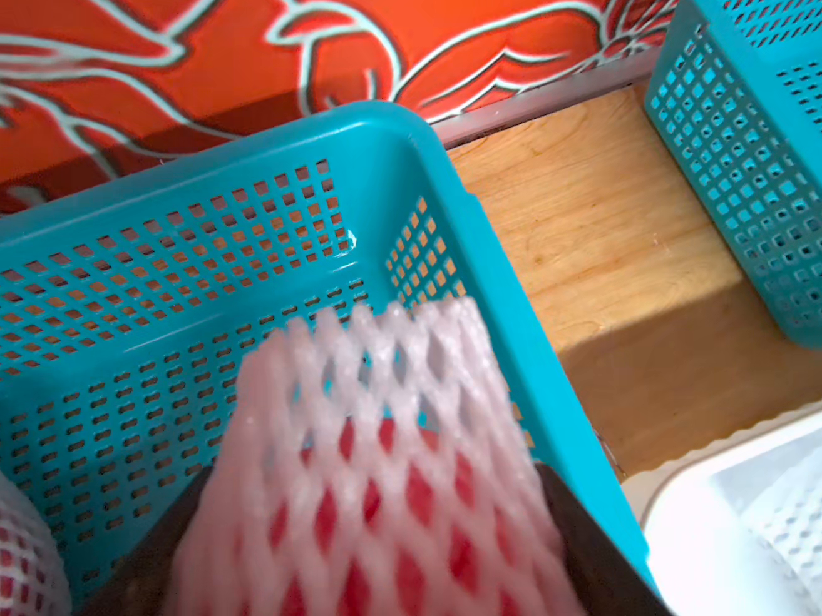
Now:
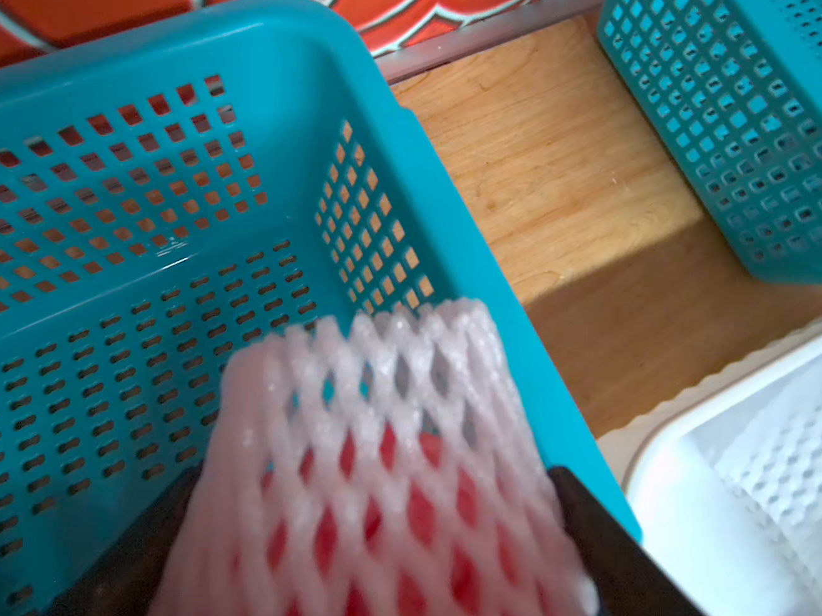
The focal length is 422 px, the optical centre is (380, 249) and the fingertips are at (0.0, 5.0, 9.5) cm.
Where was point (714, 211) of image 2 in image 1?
[752, 275]
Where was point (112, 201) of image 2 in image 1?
[235, 247]
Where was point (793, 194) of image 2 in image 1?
[821, 270]
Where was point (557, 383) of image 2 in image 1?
[575, 405]
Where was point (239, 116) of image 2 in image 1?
[336, 187]
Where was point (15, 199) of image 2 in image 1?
[163, 248]
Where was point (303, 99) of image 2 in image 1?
[387, 174]
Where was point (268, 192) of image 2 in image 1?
[349, 241]
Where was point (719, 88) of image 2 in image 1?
[753, 168]
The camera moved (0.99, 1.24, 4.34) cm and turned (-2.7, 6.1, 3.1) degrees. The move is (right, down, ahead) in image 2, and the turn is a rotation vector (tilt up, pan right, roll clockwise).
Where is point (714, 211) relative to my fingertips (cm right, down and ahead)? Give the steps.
Match in image 1: (752, 275)
Lens distortion: small
With the camera's turn undone = (752, 275) rotated by (2.7, -6.1, -3.1) degrees = (679, 236)
Shift in x = 679 - 714 = -35 px
Pixels from centre = 679 - 380 = 299 px
Depth = (focal length * move right - pixels from centre * move ahead) / shift = (422 * 0.99 - 299 * 4.34) / (-35) = (417.78 - 1297.66) / (-35) = -879.88 / (-35) = 25.1 cm
Right of the camera = (x - centre x) * depth / focal length = (714 - 380) * 25.1 / 422 = 19.9 cm
Down from the camera = (y - centre y) * depth / focal length = (211 - 249) * 25.1 / 422 = -2.3 cm
Offset = (right, down, depth) - fingertips = (19.9, -2.3, 25.1) - (0.0, 5.0, 9.5) = (19.9, -7.3, 15.6) cm
Between the fingers? no
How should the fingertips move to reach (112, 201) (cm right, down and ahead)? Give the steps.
Match in image 1: (235, 247)
Lens distortion: small
With the camera's turn undone = (235, 247) rotated by (2.7, -6.1, -3.1) degrees = (182, 236)
Shift in x = 182 - 112 = 70 px
Pixels from centre = 182 - 380 = -198 px
Depth = (focal length * move right - pixels from centre * move ahead) / shift = (422 * 0.99 - (-198) * 4.34) / 70 = (417.78 - (-859.32)) / 70 = 1277.1 / 70 = 18.2 cm
Right of the camera = (x - centre x) * depth / focal length = (112 - 380) * 18.2 / 422 = -11.6 cm
Down from the camera = (y - centre y) * depth / focal length = (201 - 249) * 18.2 / 422 = -2.1 cm
Offset = (right, down, depth) - fingertips = (-11.6, -2.1, 18.2) - (0.0, 5.0, 9.5) = (-11.6, -7.1, 8.7) cm
Between the fingers? no
